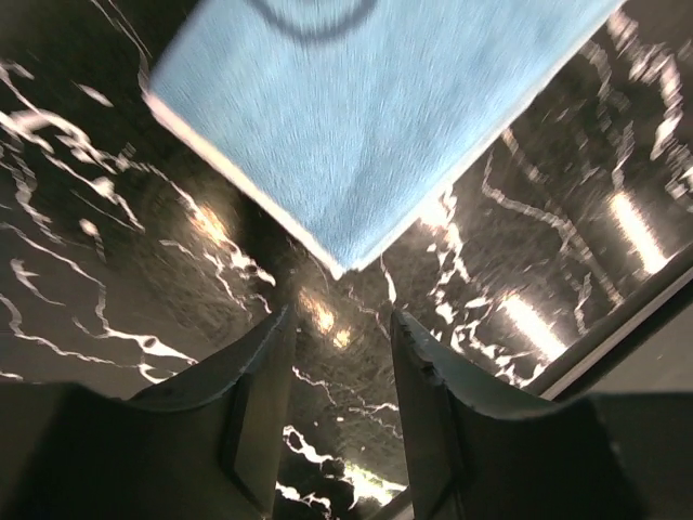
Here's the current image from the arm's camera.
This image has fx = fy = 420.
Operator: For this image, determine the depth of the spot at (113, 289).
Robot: 0.209 m
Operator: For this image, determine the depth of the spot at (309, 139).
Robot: 0.179 m
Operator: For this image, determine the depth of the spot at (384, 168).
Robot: 0.189 m
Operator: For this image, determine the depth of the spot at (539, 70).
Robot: 0.183 m
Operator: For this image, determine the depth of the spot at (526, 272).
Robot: 0.252 m
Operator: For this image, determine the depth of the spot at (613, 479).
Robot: 0.031 m
